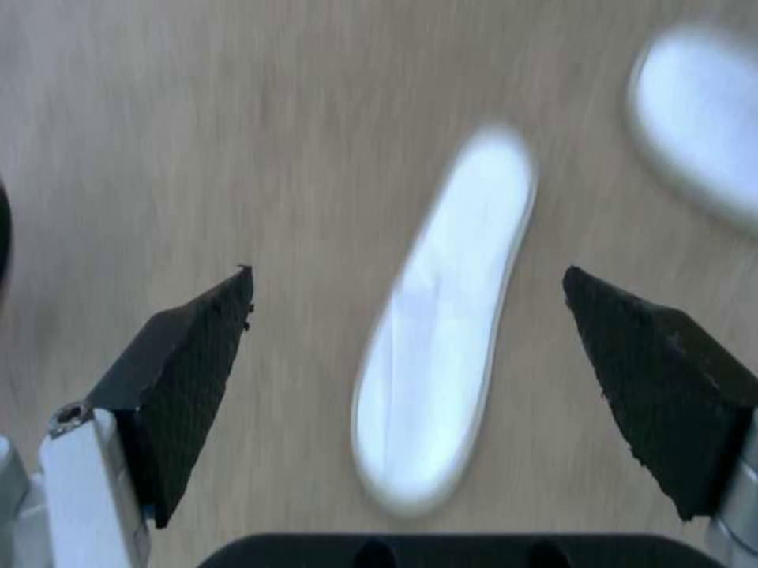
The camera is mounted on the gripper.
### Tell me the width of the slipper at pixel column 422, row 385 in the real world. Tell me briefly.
roughly 11.8 cm

